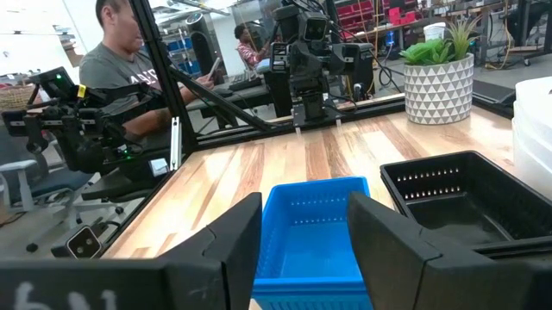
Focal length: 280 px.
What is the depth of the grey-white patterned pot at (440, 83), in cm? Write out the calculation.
Real span: about 11.9 cm
Edges: (439, 65), (439, 123)
Span in pixels = 123 - 65 = 58 px
Depth = focal length * real span / span in pixels = 280 * 11.9 / 58 = 57.4 cm
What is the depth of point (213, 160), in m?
0.68
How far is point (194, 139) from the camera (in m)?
0.76
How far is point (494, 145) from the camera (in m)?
0.45
